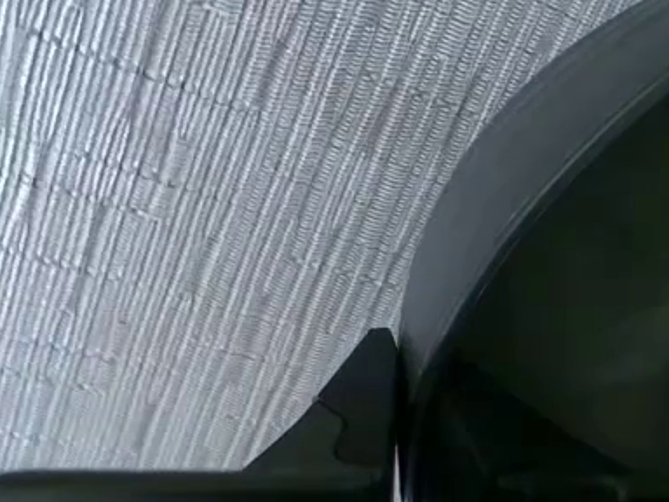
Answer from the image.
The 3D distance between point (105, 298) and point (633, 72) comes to 141 millimeters.
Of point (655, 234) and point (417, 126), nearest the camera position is point (655, 234).
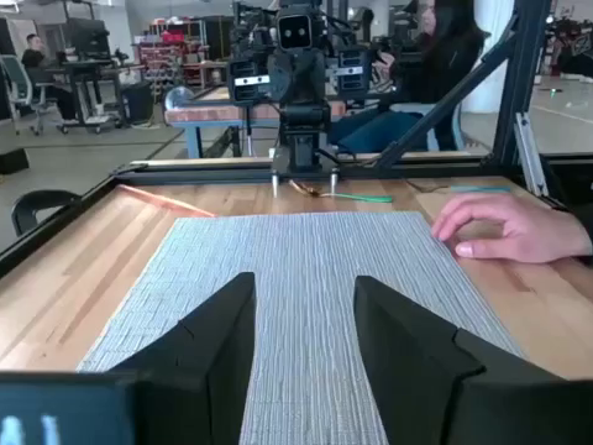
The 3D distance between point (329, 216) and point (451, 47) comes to 1730 millimeters.
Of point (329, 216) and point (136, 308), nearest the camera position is point (136, 308).
